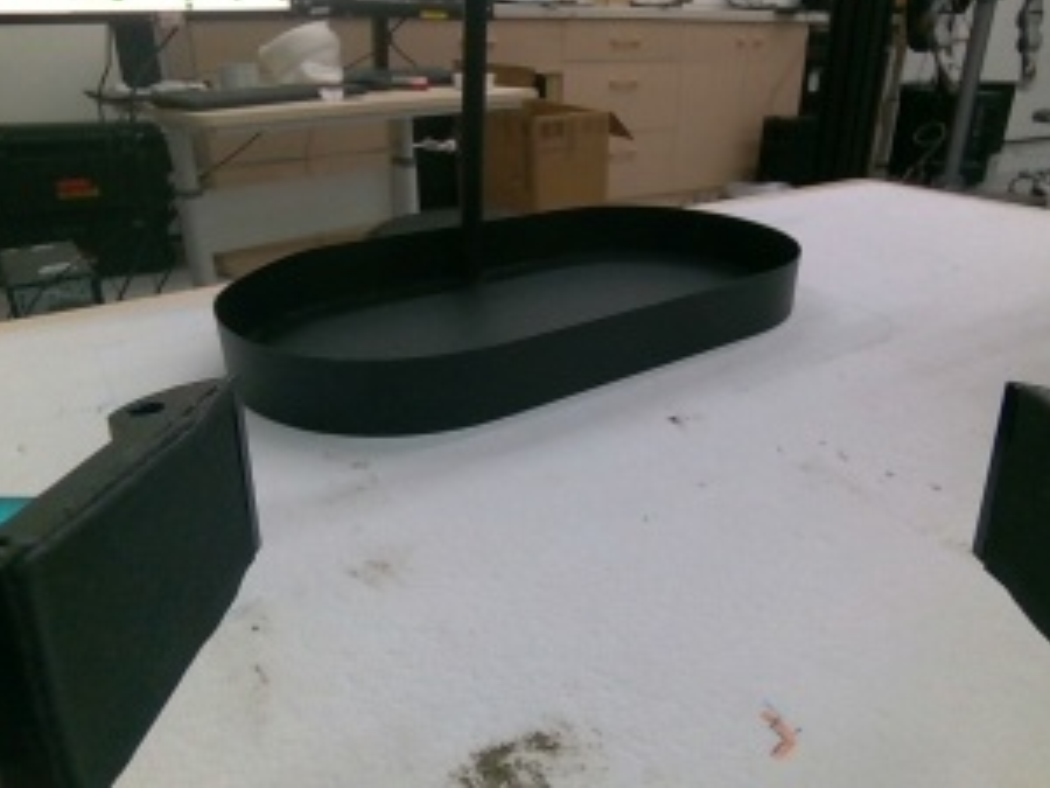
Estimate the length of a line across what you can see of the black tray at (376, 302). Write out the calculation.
Physical size ≈ 25.3 cm
Edges: (230, 361), (794, 275)
Size in pixels = √((794 − 230)² + (361 − 275)²) = 571 px
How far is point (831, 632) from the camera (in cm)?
18.5
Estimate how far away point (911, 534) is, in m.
0.22
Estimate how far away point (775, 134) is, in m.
3.31
